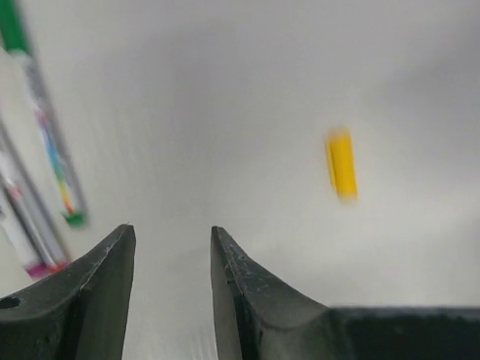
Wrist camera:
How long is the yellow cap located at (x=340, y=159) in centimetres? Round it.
4 cm.
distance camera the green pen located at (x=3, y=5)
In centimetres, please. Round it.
21 cm.
